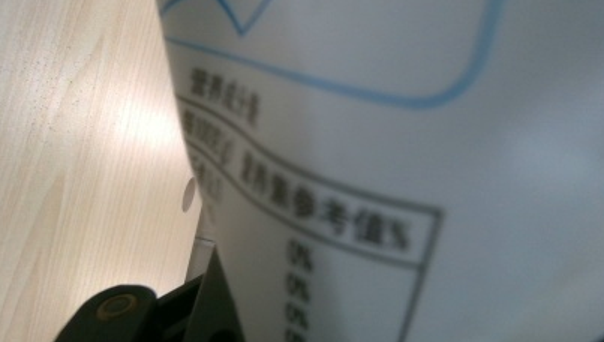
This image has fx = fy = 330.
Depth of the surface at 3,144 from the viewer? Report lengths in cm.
Around 15.6 centimeters.
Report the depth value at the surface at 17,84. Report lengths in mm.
Around 155 millimeters.
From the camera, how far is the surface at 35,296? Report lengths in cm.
Around 21.0 centimeters.
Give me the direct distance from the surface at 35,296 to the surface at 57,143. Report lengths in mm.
Around 102 millimeters.
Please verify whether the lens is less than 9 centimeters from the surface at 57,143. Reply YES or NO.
NO.
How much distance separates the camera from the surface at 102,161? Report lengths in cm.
Around 24.5 centimeters.
